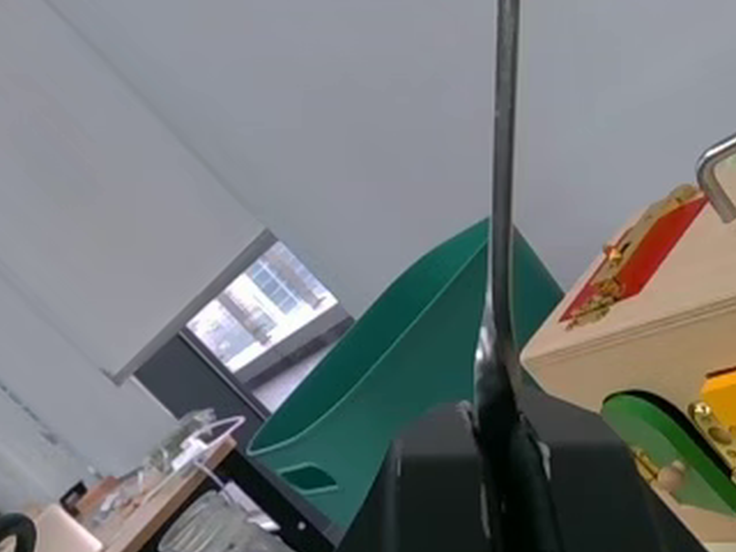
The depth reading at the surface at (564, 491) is 70 mm.
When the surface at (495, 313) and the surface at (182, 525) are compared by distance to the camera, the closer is the surface at (495, 313).
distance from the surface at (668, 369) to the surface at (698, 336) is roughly 30 mm
